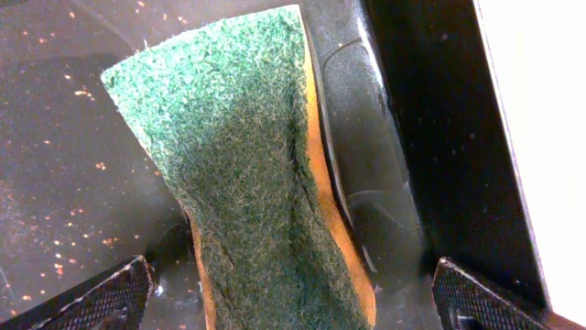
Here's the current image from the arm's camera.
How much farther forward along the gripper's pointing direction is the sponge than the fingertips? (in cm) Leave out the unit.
0.8
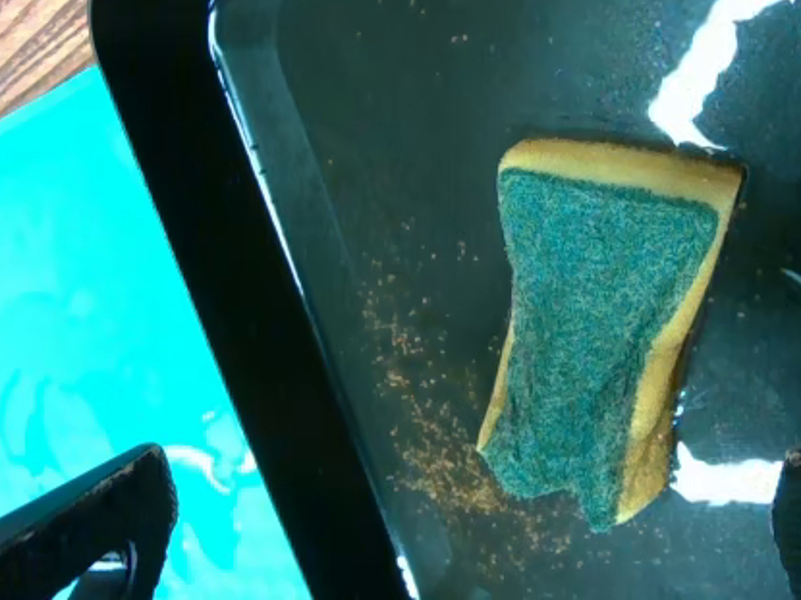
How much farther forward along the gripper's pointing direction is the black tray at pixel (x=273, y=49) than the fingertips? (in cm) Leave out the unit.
13.4
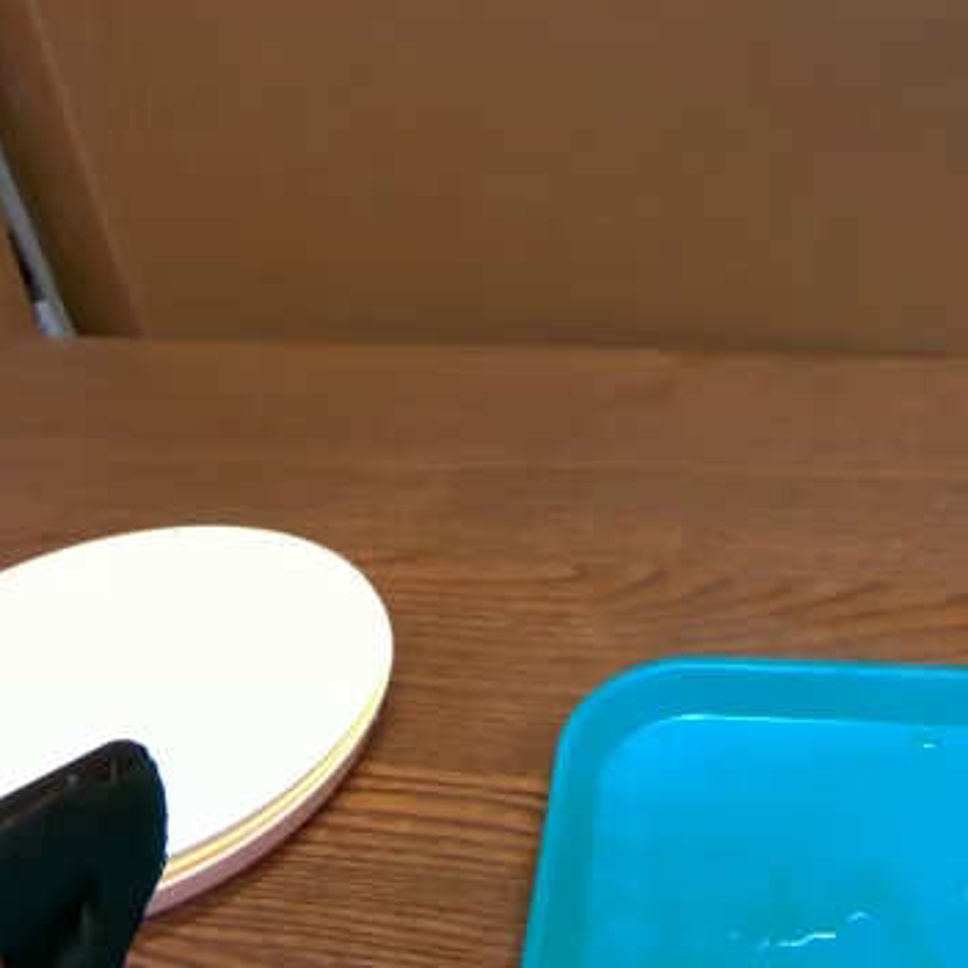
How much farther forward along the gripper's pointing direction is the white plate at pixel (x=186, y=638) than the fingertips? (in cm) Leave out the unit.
22.3
